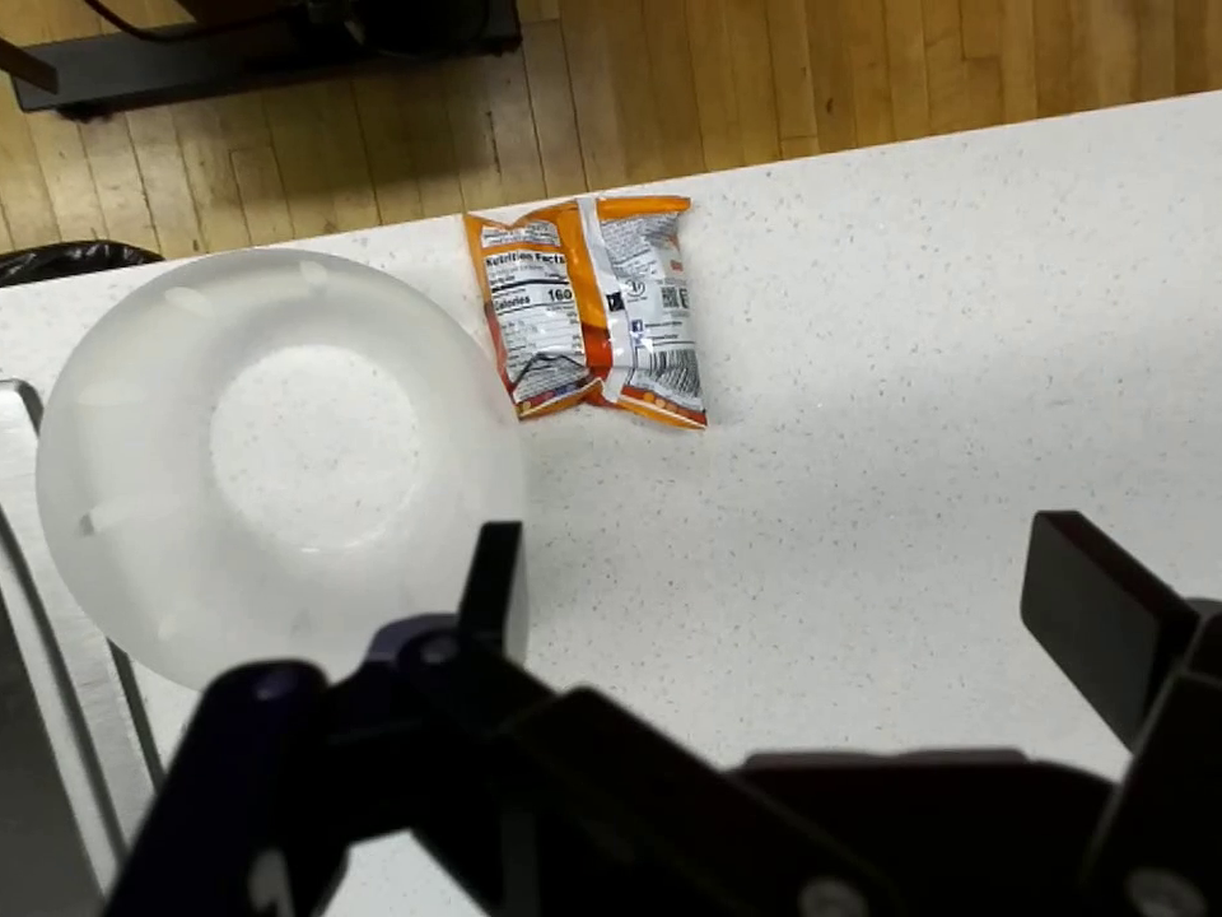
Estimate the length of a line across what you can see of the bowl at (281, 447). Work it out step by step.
True span ≈ 19.7 cm
Opposite edges: (36, 480), (519, 450)
Span in pixels = √((519 − 36)² + (480 − 450)²) = 484 px
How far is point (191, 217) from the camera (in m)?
1.217
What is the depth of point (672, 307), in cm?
45.4
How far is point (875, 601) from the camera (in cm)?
55.5
